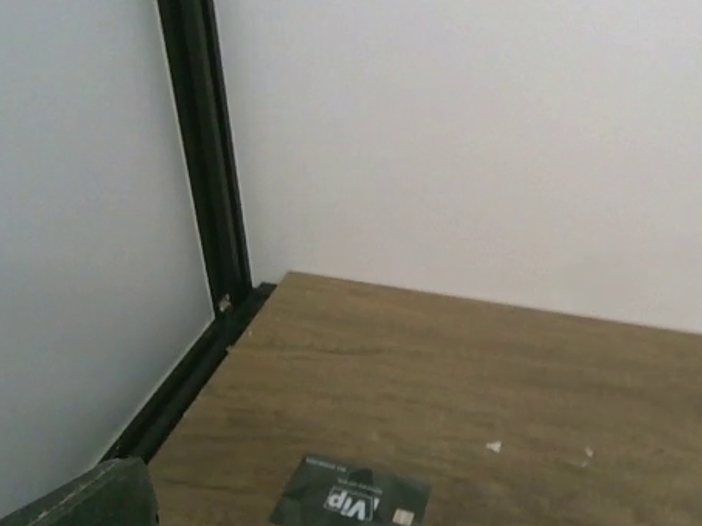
Please state the horizontal and vertical adjustment that aligns the gripper's axis with the card.
Answer: 4.0 cm left, 20.7 cm down.
Is the card beyond where the jaws end up after a 10 cm advance along their pointing direction?
Answer: Yes.
